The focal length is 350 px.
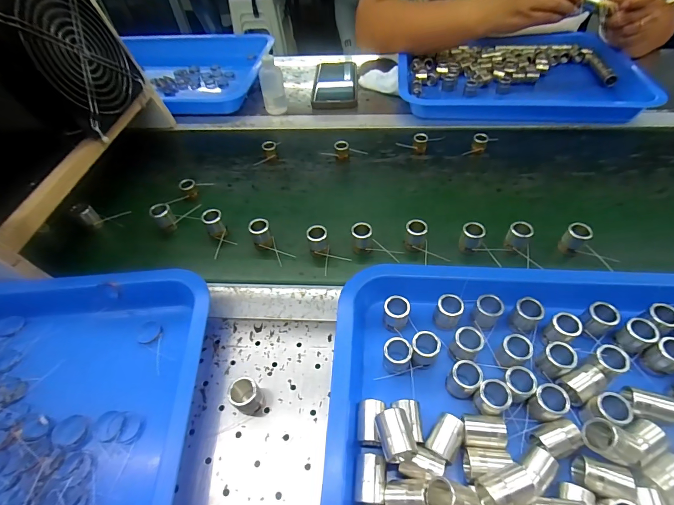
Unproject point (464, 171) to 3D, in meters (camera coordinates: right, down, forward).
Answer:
(0.177, -0.111, 0.485)

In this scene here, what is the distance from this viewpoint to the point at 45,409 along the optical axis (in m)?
0.296

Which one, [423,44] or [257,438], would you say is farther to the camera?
[423,44]

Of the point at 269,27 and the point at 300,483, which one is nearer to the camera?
the point at 300,483

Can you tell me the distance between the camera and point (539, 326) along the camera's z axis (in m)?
0.311

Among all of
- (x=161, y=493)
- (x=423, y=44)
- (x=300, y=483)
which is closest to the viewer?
(x=161, y=493)

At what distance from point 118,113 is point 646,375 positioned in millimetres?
637

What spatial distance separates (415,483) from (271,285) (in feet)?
0.730

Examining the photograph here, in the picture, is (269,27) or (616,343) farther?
(269,27)

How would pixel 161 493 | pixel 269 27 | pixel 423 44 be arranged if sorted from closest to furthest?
1. pixel 161 493
2. pixel 423 44
3. pixel 269 27

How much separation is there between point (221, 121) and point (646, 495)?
652mm

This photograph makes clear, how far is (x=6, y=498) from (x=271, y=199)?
0.362 m

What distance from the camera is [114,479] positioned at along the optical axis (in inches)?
10.43

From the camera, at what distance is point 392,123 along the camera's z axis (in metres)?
0.556

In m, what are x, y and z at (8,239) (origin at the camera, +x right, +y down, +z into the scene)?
(-0.303, -0.011, 0.332)

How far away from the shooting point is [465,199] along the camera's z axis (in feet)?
1.480

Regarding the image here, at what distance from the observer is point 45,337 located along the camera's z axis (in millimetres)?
333

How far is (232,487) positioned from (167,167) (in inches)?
17.18

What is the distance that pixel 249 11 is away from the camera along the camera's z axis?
5.607ft

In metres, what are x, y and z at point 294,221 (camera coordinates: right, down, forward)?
(-0.053, -0.038, 0.439)

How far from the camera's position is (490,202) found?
445mm

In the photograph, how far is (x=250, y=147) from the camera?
541 mm

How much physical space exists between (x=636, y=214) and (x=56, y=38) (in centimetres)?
69.9
